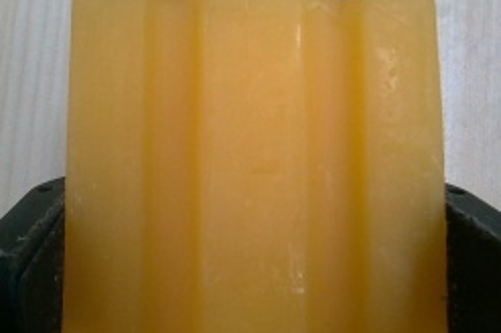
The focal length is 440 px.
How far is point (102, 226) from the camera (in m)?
0.08
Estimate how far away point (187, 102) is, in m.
0.08
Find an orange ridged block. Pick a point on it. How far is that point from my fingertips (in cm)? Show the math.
Where the fingertips would meet: pixel (242, 204), depth ≈ 11.4 cm
Orange ridged block: pixel (256, 260), depth ≈ 7.3 cm
Forward = object depth − fingertip depth = 7.3 − 11.4 = -4.1 cm
Right of the fingertips ≈ -0.1 cm
Down from the fingertips ≈ 0.7 cm
Straight-line distance = √(forward² + right² + down²) = √((-4.1)² + (-0.1)² + 0.7²) = 4.2 cm
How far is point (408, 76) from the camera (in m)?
0.08
